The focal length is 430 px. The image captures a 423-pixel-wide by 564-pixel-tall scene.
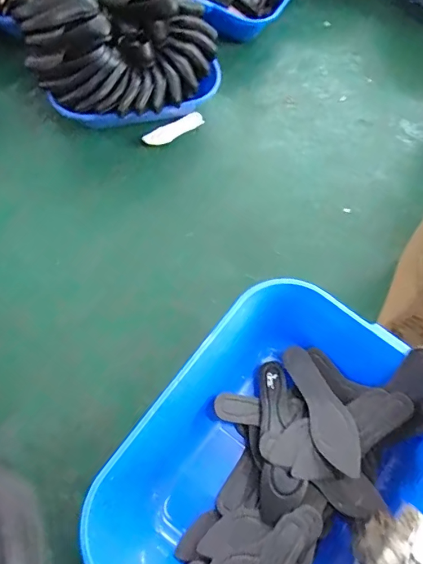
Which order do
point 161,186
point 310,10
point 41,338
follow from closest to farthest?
point 41,338, point 161,186, point 310,10

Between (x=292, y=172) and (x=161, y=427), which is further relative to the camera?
(x=292, y=172)

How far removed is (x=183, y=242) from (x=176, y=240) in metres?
0.022

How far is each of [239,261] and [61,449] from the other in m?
0.757

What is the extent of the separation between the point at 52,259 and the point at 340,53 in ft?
4.302

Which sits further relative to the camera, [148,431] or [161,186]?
[161,186]

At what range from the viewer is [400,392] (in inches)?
30.56

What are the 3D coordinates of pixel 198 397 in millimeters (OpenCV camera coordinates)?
(-23, 211, 784)

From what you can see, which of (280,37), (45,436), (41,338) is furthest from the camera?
(280,37)

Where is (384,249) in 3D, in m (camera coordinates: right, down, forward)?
(0.546, -0.104, 1.354)

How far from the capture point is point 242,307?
2.537 ft

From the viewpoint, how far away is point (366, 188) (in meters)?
1.450

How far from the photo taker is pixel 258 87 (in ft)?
5.241

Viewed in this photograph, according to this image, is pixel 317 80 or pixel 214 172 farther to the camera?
pixel 317 80

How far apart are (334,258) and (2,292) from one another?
3.469 feet

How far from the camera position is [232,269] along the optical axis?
4.574 feet

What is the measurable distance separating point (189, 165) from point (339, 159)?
0.530 meters

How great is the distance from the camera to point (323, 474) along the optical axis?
753 millimetres

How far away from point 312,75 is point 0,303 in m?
1.369

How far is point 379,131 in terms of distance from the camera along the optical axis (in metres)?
1.568

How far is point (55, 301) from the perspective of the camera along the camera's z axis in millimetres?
1307

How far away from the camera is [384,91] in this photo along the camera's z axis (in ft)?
5.380

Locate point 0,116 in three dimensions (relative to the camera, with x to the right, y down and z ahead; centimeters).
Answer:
(-71.7, -56.4, 145.7)
